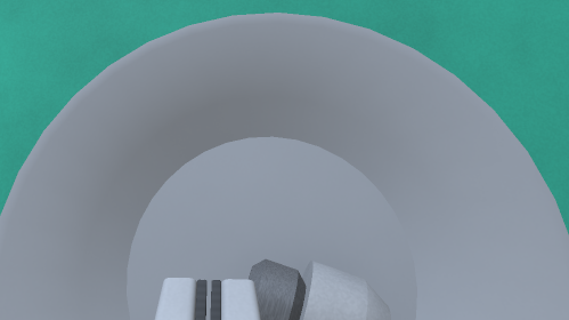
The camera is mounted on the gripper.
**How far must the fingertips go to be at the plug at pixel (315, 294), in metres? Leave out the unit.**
0.025

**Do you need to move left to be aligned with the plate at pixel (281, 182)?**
No.

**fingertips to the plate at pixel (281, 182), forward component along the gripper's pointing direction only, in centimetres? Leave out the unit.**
3.7

